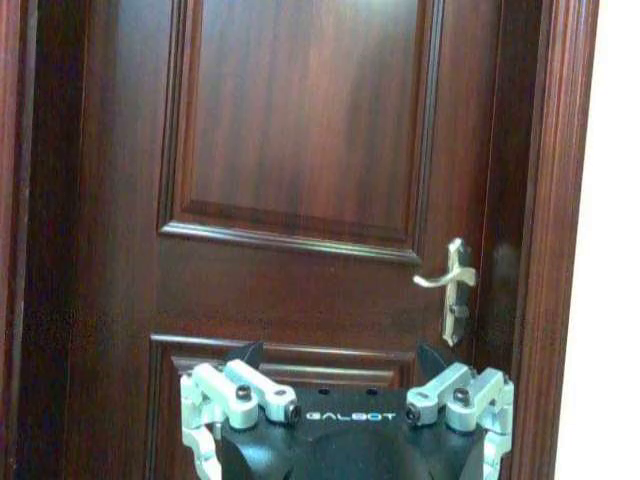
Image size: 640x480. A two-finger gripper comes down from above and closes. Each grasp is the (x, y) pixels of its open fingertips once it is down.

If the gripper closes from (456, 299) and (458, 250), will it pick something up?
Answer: Yes

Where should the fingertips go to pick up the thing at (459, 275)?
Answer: [[437, 264], [437, 290]]

